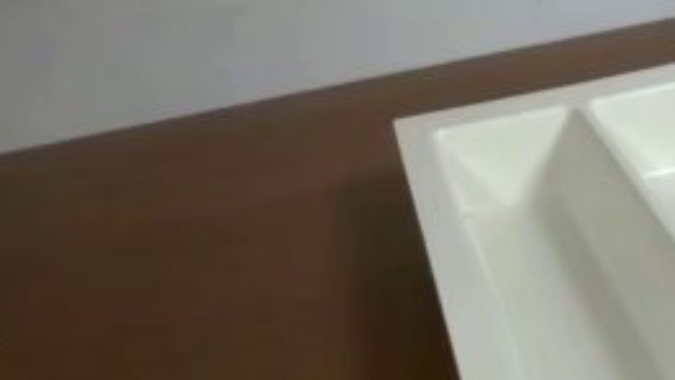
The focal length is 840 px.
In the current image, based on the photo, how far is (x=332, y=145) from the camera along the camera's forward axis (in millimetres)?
537

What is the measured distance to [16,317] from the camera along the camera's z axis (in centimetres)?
44.0

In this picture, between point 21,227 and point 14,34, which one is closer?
point 21,227

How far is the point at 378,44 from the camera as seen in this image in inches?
23.86

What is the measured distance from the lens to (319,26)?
1.963ft

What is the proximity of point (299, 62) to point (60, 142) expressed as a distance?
0.195m

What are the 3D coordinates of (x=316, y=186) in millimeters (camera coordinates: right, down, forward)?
(-13, -2, 494)

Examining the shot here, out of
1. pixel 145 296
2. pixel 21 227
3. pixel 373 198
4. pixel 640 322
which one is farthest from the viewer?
pixel 21 227

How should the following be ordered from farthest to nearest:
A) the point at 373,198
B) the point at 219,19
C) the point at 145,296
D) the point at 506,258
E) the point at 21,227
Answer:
1. the point at 219,19
2. the point at 21,227
3. the point at 373,198
4. the point at 145,296
5. the point at 506,258

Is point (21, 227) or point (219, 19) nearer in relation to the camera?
point (21, 227)

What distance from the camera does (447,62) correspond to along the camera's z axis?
0.615m

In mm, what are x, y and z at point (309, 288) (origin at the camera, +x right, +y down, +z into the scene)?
(-14, 49, 411)

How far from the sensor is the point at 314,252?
0.436 meters

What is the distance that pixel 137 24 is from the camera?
1.946 ft

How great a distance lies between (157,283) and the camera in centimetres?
44.2

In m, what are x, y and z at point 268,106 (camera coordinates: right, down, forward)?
(-0.051, -0.061, 0.611)

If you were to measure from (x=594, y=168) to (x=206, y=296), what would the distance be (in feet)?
0.650

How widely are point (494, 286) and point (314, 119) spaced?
0.762ft

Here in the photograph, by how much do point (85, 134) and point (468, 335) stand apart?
432 mm

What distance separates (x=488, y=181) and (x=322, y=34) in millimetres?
222

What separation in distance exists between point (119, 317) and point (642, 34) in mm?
403

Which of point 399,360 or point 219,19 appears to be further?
point 219,19

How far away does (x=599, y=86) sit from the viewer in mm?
424
